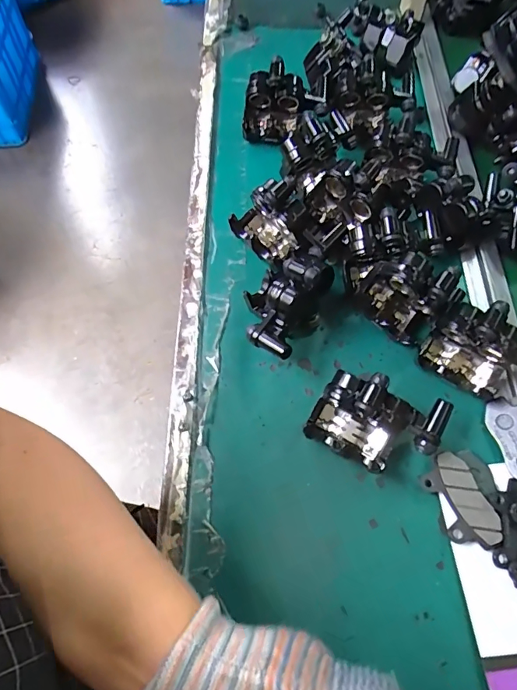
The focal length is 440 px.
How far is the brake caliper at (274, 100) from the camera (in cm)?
49.4
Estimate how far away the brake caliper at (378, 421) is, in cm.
33.7
